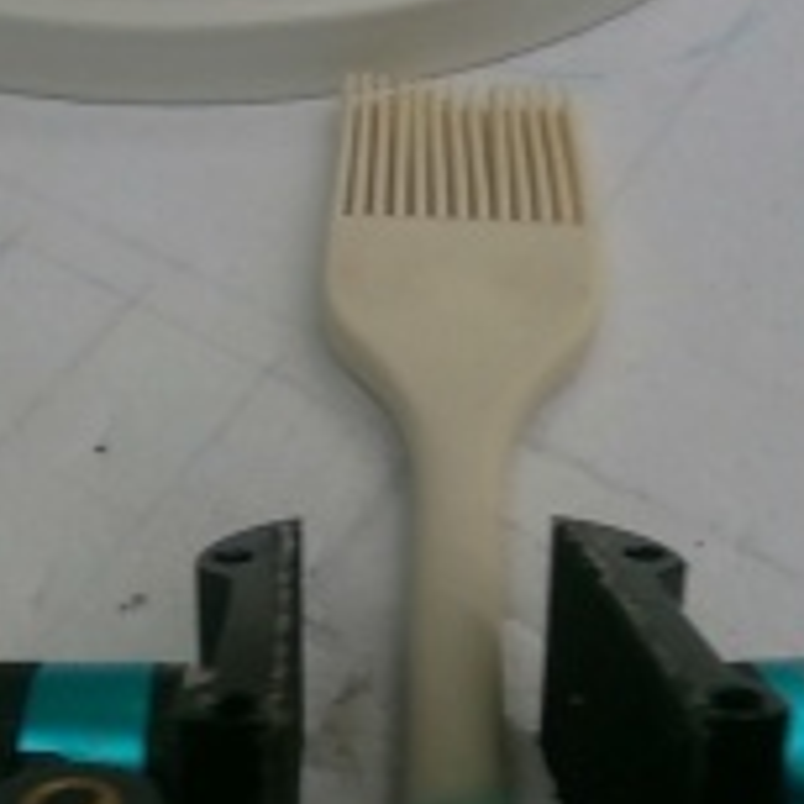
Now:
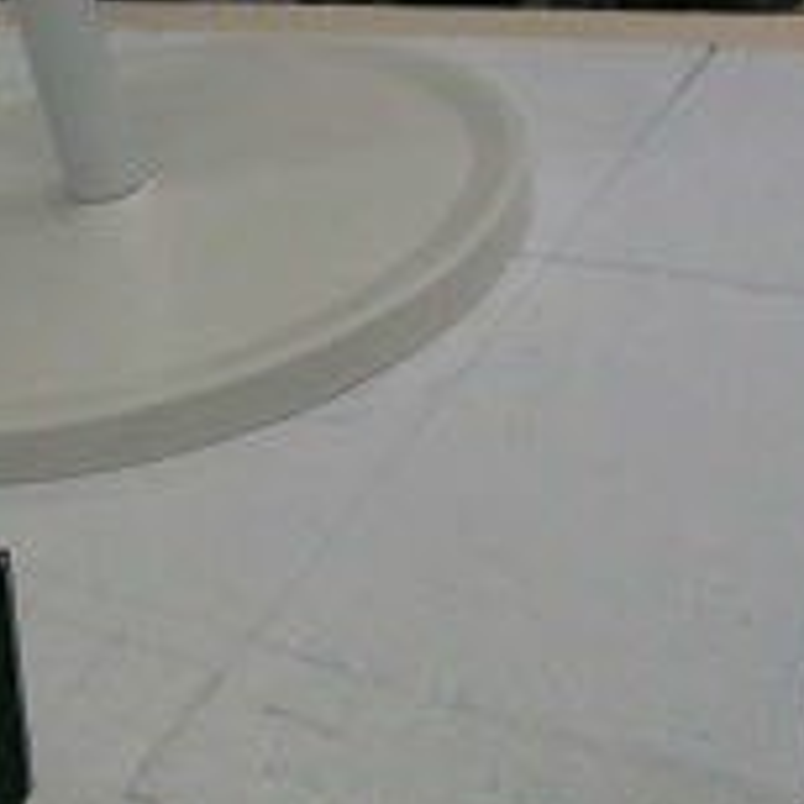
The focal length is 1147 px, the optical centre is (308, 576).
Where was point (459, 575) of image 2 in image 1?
[743, 351]
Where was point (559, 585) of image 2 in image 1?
out of view
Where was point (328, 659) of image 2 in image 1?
[567, 451]
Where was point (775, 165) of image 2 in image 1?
out of view
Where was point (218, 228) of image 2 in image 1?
out of view
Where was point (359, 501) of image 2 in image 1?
[601, 213]
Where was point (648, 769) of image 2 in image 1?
out of view
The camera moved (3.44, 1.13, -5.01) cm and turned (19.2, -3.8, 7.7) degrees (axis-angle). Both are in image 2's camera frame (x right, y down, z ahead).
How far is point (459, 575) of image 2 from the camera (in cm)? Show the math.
Same point in image 1: (743, 351)
Lens distortion: small
Without the rotation = (743, 351) rotated by (-19.2, 3.8, -7.7) degrees = (815, 675)
Disparity in x = 815 - 459 = 356 px
Pixels from centre = 815 - 308 = 507 px
Depth = (focal length * move right - pixels from centre * move ahead) / disparity = (1147 * 3.44 - 507 * (-5.01)) / 356 = (3945.68 - (-2540.07)) / 356 = 6485.75 / 356 = 18.2 cm
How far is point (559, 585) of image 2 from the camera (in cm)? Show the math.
Same point in image 1: out of view, so can't triangulate
Depth ≈ 17.6 cm
